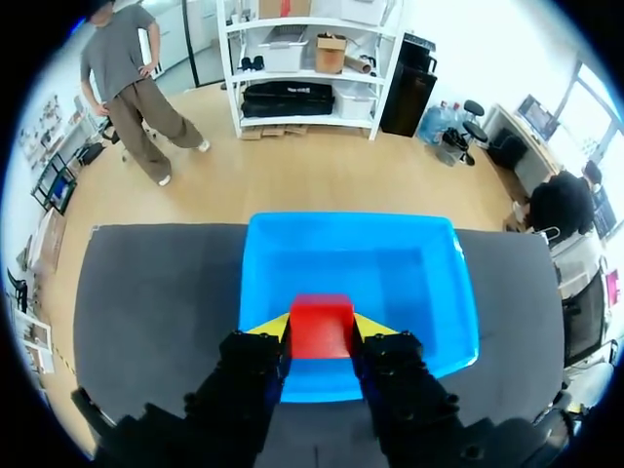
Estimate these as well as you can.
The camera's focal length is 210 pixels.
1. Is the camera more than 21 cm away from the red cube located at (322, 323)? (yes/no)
no
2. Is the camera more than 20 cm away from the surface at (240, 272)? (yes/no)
yes
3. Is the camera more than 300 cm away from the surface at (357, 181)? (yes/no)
no
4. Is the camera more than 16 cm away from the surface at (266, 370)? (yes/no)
no
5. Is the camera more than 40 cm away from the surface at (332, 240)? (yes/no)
no
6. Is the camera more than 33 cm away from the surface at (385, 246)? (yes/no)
no
